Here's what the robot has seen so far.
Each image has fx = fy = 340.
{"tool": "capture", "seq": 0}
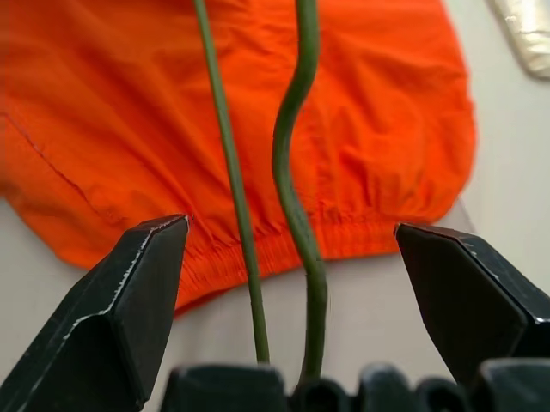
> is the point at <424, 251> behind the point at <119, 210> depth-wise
No
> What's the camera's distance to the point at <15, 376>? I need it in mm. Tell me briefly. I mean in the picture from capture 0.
The camera is 50 millimetres from the point at <15, 376>.
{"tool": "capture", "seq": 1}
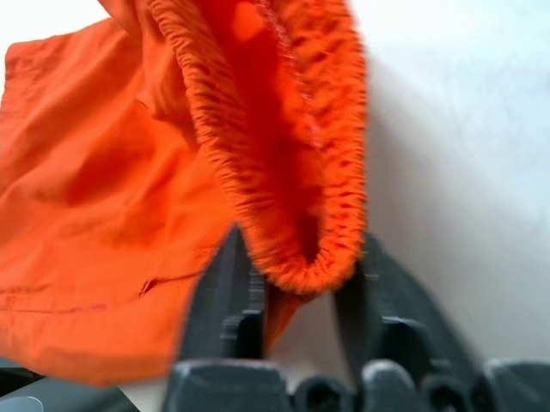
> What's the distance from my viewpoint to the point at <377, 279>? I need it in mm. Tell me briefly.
The camera is 64 millimetres from the point at <377, 279>.
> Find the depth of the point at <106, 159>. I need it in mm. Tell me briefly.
Roughly 170 millimetres.
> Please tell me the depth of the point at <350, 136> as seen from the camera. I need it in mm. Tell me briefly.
73 millimetres or so.
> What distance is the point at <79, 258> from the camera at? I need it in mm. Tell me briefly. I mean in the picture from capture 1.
151 millimetres or so.
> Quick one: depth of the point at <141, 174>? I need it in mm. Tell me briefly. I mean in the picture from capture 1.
Close to 165 millimetres.
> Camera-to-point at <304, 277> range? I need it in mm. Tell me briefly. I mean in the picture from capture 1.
65 millimetres, roughly.
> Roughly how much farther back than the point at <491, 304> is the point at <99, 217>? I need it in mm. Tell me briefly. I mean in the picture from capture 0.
89 millimetres farther.
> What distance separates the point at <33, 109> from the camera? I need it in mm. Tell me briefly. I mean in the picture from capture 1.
Depth: 203 millimetres.
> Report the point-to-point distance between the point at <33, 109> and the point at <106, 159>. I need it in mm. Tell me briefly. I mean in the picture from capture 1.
It comes to 78 millimetres.
